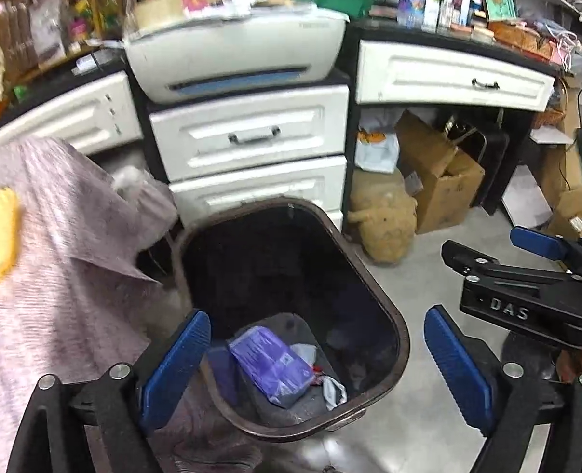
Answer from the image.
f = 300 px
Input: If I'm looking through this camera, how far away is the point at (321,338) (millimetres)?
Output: 558 millimetres, roughly.
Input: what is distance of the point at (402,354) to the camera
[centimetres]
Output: Roughly 26.7 centimetres.
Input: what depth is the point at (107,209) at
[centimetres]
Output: Maybe 25.7 centimetres.
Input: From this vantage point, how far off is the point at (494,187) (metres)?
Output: Estimated at 1.049 metres.
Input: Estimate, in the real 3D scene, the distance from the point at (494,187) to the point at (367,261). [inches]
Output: I get 26.8 inches.
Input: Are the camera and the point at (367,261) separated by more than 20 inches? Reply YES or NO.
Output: YES.
